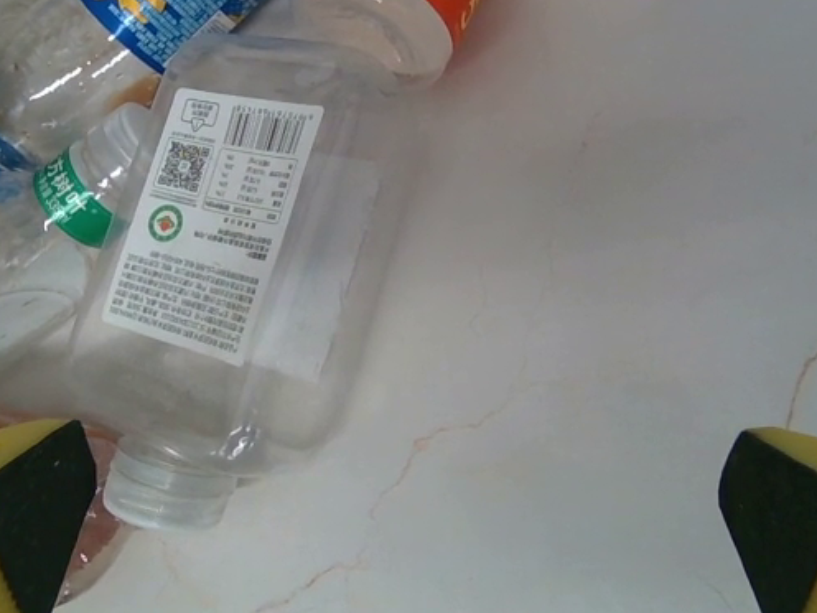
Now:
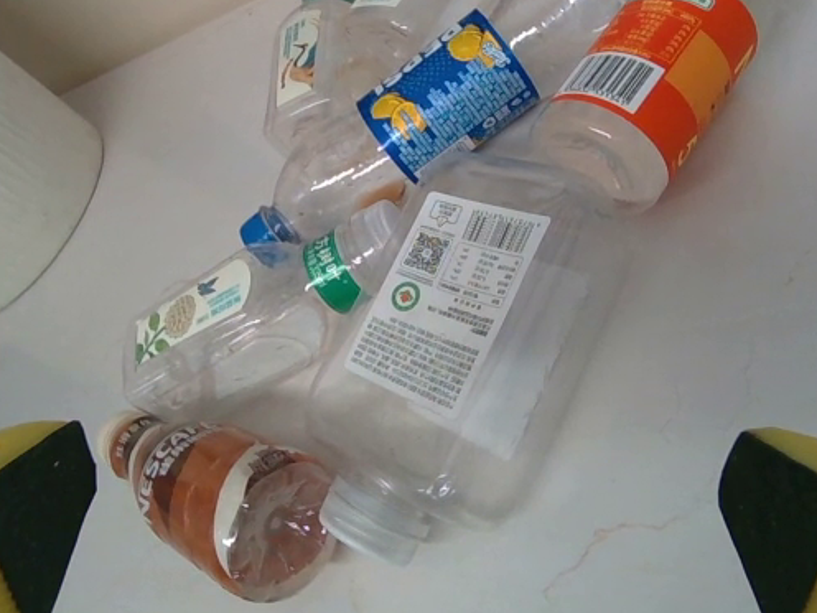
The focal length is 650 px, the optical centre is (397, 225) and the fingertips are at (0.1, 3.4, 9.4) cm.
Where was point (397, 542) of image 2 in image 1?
[200, 508]
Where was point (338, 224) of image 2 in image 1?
[75, 141]
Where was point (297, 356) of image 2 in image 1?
[55, 307]
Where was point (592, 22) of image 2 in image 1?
out of view
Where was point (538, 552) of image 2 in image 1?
[358, 472]
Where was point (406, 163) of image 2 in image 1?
[148, 54]
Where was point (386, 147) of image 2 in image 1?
[118, 35]
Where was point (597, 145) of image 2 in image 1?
[367, 12]
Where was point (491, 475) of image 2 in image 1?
[295, 410]
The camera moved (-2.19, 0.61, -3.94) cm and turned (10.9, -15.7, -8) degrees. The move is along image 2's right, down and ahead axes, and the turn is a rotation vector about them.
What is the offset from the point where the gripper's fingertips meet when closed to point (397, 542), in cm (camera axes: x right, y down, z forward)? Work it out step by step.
Match in image 1: (200, 508)
Lens distortion: small
With the camera's turn undone = (200, 508) rotated by (-10.9, 15.7, 8) degrees = (326, 629)
Parallax in y = 629 - 542 = 87 px
Pixels from centre = 629 - 225 = 404 px
Depth = (focal length * move down - pixels from centre * move ahead) / parallax = (650 * 0.61 - 404 * (-3.94)) / 87 = (396.5 - (-1591.76)) / 87 = 1988.26 / 87 = 22.9 cm
Right of the camera = (x - centre x) * depth / focal length = (397 - 397) * 22.9 / 650 = 0.0 cm
Down from the camera = (y - centre y) * depth / focal length = (542 - 225) * 22.9 / 650 = 11.2 cm
From the fingertips = (right, down, depth) - fingertips = (0.0, 11.2, 22.9) - (0.1, 3.4, 9.4) = (-0.1, 7.8, 13.5) cm
If I closed now, would that point be between the fingertips? no
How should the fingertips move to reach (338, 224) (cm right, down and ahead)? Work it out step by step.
Match in image 1: (75, 141)
Lens distortion: small
With the camera's turn undone = (75, 141) rotated by (-10.9, 15.7, 8) degrees = (282, 239)
Parallax in x = 282 - 338 = -56 px
Pixels from centre = 282 - 397 = -115 px
Depth = (focal length * move right - pixels from centre * move ahead) / parallax = (650 * (-2.19) - (-115) * (-3.94)) / (-56) = (-1423.5 - 453.1) / (-56) = -1876.6 / (-56) = 33.5 cm
Right of the camera = (x - centre x) * depth / focal length = (338 - 397) * 33.5 / 650 = -3.0 cm
Down from the camera = (y - centre y) * depth / focal length = (224 - 225) * 33.5 / 650 = -0.1 cm
From the fingertips = (right, down, depth) - fingertips = (-3.0, -0.1, 33.5) - (0.1, 3.4, 9.4) = (-3.1, -3.5, 24.1) cm
If I closed now, would that point be between the fingertips? no
